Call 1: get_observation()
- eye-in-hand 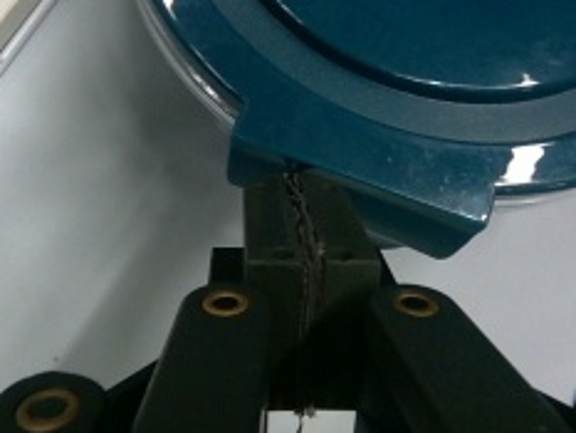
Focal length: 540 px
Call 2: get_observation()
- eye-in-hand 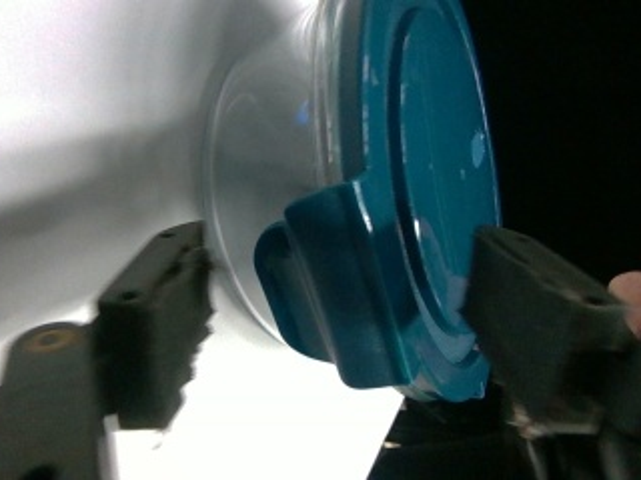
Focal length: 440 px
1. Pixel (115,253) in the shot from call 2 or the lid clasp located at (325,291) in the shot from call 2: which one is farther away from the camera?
Pixel (115,253) in the shot from call 2.
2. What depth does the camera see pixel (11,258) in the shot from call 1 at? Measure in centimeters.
15.3 centimeters.
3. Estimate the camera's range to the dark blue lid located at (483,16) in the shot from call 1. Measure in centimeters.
9.8 centimeters.
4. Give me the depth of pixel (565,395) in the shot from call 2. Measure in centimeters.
7.4 centimeters.
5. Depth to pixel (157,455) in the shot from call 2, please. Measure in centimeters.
11.3 centimeters.
